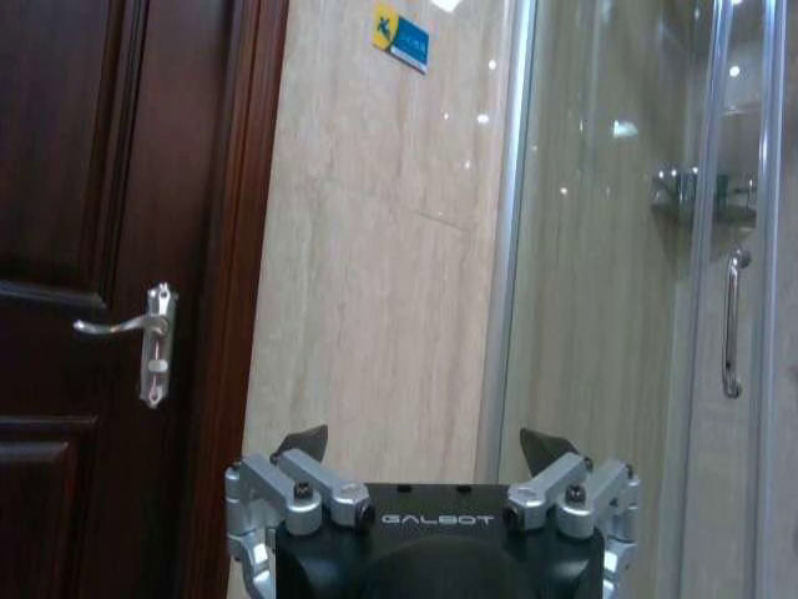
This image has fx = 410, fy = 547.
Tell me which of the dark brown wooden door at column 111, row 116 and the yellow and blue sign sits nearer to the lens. Out of the dark brown wooden door at column 111, row 116 and the yellow and blue sign, closest to the camera is the dark brown wooden door.
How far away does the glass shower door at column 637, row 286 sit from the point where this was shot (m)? The camera is separated from the glass shower door at column 637, row 286 by 0.649 metres.
